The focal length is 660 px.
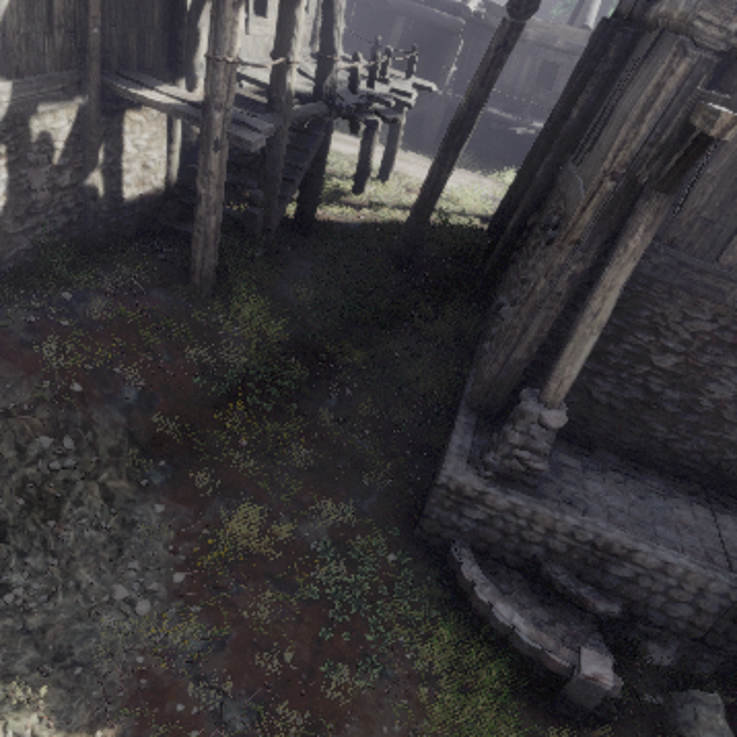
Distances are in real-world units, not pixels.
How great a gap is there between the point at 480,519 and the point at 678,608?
277 centimetres

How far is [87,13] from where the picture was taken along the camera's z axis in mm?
9760

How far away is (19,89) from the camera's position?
8782mm

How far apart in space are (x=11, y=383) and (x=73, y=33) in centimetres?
506

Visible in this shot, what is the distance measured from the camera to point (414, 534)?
30.8 feet

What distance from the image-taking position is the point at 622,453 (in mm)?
11076

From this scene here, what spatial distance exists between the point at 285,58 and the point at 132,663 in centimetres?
963

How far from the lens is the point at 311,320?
40.3ft

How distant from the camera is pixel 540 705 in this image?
26.0 ft

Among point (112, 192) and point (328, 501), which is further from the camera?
point (112, 192)

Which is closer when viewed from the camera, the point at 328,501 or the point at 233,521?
the point at 233,521

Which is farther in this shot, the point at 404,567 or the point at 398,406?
the point at 398,406

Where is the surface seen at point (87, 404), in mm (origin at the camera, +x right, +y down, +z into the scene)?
(-3883, 507, 8701)

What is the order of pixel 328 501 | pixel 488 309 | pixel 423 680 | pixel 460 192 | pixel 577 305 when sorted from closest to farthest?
pixel 423 680
pixel 328 501
pixel 577 305
pixel 488 309
pixel 460 192

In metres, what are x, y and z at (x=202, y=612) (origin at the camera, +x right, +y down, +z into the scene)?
(-2.04, 3.01, 7.56)

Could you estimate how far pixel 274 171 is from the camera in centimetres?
1239

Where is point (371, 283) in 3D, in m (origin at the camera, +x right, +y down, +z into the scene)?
(-0.02, -1.66, 14.38)

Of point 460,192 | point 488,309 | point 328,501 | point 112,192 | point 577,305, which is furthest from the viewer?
point 460,192

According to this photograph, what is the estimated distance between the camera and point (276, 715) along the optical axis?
269 inches

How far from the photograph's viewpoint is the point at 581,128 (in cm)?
1365

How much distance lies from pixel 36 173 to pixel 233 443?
4.75 meters

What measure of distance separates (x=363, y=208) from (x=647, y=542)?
1174cm

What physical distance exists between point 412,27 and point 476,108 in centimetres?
1779
